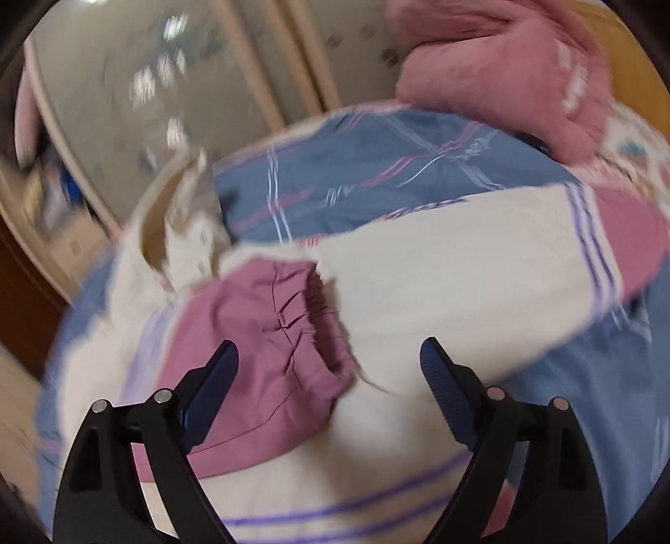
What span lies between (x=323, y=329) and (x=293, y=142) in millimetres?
593

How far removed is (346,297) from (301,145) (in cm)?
51.0

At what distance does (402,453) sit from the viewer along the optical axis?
11.5cm

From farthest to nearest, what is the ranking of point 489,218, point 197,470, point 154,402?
point 489,218 > point 197,470 > point 154,402

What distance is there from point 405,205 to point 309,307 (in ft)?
0.641

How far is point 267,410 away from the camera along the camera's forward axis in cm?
14.5

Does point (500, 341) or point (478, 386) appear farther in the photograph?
point (500, 341)

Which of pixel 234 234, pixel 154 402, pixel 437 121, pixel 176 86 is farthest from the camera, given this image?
pixel 176 86

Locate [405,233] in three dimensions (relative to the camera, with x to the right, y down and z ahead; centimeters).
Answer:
(6.6, -3.5, 22.2)

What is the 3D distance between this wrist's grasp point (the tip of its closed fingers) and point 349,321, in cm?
5.5

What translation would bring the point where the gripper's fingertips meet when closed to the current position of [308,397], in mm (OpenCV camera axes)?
(-15, 38, 12)

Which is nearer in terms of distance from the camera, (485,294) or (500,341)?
(500,341)

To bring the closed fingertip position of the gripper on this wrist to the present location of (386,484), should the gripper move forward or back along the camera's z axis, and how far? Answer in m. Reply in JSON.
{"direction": "back", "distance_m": 0.024}

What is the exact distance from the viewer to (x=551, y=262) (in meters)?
0.147

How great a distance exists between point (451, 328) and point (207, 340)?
0.163 m

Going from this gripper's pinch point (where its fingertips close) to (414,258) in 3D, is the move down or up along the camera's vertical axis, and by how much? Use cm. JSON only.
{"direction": "up", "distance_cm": 4.8}

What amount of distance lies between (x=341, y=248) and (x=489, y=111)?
1.386ft

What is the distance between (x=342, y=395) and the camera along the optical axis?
0.147m

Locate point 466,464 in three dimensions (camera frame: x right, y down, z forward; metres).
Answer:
(0.074, 0.105, 0.098)

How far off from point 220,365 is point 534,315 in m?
0.182

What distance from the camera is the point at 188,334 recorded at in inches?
6.57

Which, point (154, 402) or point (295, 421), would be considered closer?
point (154, 402)

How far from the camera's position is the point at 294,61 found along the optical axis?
0.658 m

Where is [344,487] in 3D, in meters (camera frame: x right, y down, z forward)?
(0.007, 0.122, 0.109)

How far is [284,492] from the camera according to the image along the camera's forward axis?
0.380 ft

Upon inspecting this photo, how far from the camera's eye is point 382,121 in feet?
1.763

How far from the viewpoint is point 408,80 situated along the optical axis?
21.83 inches
